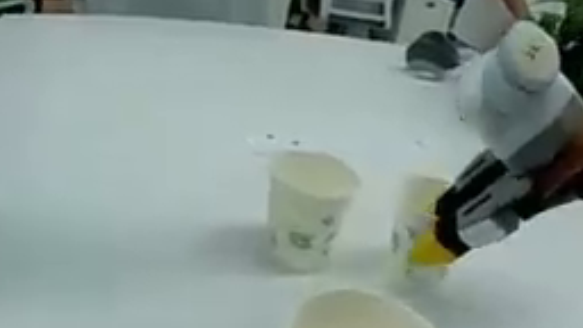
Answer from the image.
Is the paper cup at (x=313, y=185)'s width bigger than 100 mm? True or false?
false

Find the distance between the paper cup at (x=313, y=185) and the camera. No need to be exact.
388 mm

Estimate the physical length of the paper cup at (x=313, y=185) from the picture. No need to be exact.
102 mm

